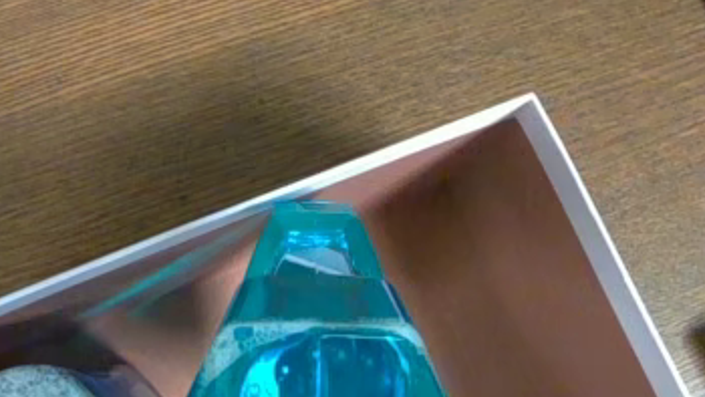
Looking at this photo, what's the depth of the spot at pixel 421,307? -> 26.2 centimeters
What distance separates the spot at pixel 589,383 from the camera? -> 21.8 centimeters
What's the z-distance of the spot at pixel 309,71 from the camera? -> 28.1 centimeters
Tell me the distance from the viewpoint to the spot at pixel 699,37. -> 31.2 centimeters
